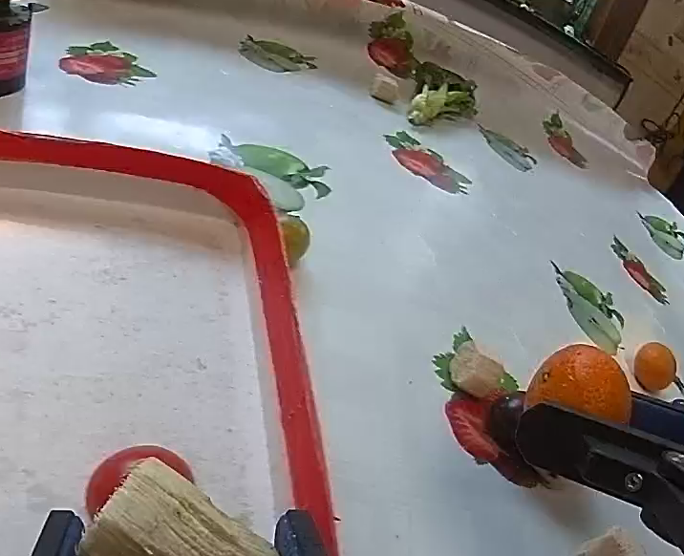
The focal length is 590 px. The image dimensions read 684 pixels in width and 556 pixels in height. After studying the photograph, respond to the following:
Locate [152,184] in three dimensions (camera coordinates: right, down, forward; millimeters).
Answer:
(-93, -49, 284)

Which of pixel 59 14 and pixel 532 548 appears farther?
pixel 59 14

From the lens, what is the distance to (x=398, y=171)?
1.479 feet

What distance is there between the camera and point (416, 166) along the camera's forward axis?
473 millimetres

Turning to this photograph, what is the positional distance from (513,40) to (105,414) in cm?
148.1

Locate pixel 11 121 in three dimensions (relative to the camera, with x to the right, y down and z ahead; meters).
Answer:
(-0.193, -0.104, 0.311)

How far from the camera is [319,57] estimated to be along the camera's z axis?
23.78 inches

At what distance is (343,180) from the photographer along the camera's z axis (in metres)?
0.399

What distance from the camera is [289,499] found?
195mm

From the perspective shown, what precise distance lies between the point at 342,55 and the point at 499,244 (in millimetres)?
321

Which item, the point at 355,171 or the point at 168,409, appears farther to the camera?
the point at 355,171

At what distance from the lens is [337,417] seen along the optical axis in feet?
0.787

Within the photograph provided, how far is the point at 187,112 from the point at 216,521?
1.125 feet

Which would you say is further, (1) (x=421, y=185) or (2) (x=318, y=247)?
(1) (x=421, y=185)

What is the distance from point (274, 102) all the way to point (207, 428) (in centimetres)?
32.4

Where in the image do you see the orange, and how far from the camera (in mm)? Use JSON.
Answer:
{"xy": [579, 384], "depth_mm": 163}

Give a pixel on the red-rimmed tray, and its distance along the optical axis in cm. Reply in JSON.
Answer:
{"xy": [285, 322], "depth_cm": 23.3}

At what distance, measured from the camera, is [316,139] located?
0.436m

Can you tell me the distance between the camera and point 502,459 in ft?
0.872
